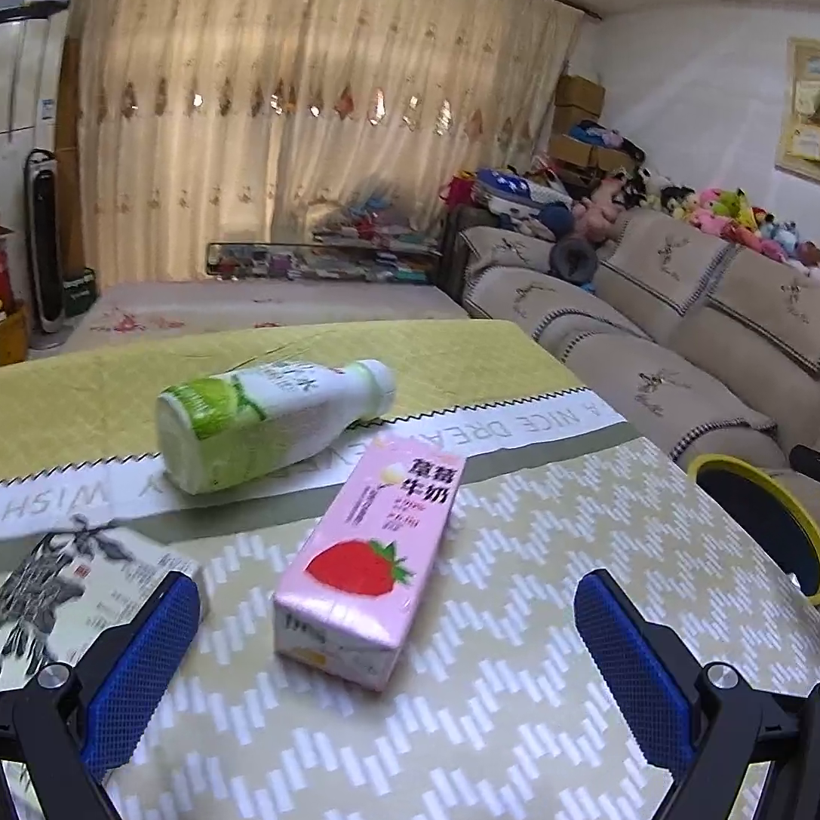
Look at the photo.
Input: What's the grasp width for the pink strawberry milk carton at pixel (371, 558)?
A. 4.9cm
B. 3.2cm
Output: A
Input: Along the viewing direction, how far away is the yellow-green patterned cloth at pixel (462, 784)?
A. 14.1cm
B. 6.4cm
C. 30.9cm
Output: A
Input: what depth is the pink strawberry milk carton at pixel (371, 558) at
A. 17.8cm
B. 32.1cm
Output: A
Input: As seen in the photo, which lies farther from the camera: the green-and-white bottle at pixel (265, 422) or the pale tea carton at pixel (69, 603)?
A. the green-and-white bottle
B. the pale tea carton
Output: A
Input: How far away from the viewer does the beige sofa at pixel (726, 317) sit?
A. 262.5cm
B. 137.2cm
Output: B
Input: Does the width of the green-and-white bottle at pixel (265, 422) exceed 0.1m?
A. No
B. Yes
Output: A
